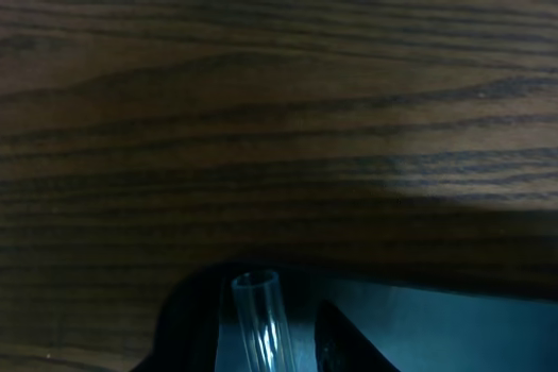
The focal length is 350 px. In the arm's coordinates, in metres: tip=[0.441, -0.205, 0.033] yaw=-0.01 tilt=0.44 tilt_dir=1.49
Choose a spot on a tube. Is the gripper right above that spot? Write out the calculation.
Tube: at (256, 291)
Spot straight below the gripper: (266, 288)
Gap right in the picture ≈ -0.003 m
Gap up in the picture ≈ -0.001 m
Picture right, in the arm's axes = (cos(yaw), sin(yaw)) = (cos(-0.01), sin(-0.01)) = (1.000, -0.010)
Picture up, in the arm's axes = (-sin(yaw), cos(yaw)) = (0.010, 1.000)
Move = gap right × picture right + gap up × picture up = -0.003 × (1.000, -0.010) + (-0.001) × (0.010, 1.000) = (-0.003, -0.001) m
New position = tip + move = (0.441, -0.205) + (-0.003, -0.001) = (0.438, -0.206) m
Length of the move = √((-0.003)² + (-0.001)²) = 0.003 m
Lined up (within 0.02 m)? 0.003 < 0.02, so yes
